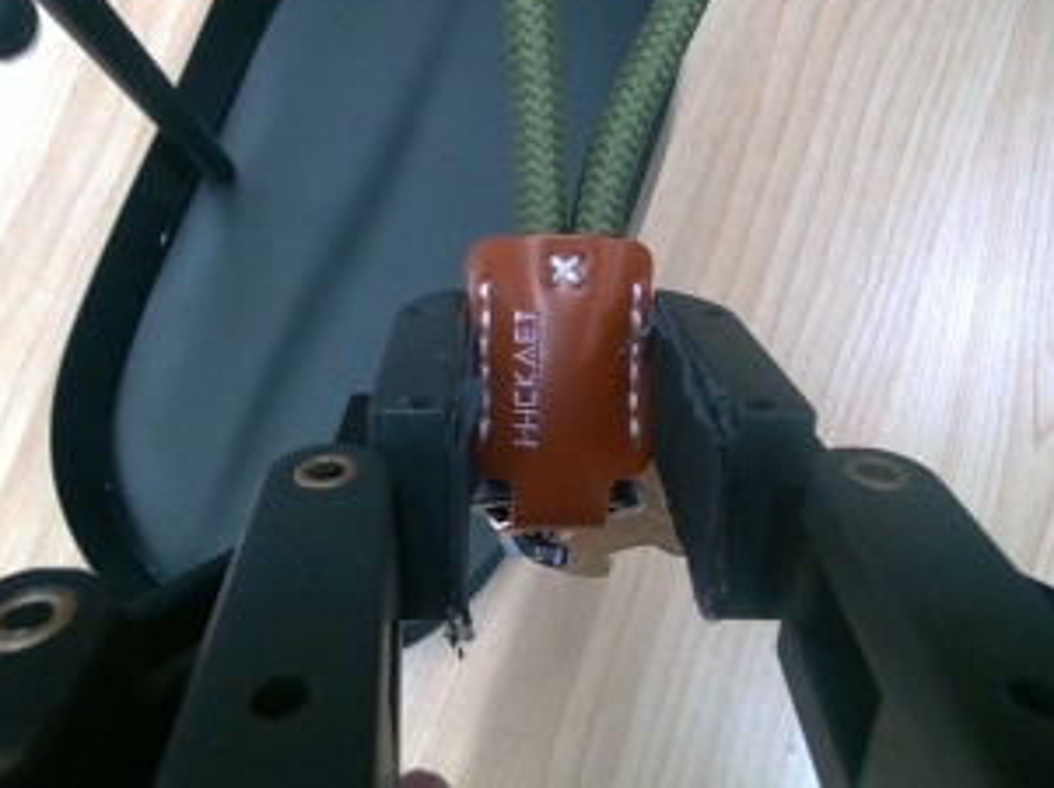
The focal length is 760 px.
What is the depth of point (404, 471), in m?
0.081
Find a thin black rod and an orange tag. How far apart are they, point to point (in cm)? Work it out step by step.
Thin black rod: pixel (92, 22), depth ≈ 17.4 cm
Orange tag: pixel (558, 288), depth ≈ 10.1 cm
Gap across the image ≈ 12.4 cm
Depth gap = 17.4 − 10.1 = 7.3 cm
Straight-line distance = √(gap across the image² + depth gap²) = √(12.4² + 7.3²) = 14.4 cm
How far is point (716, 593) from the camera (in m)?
0.085
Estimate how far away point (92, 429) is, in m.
0.250
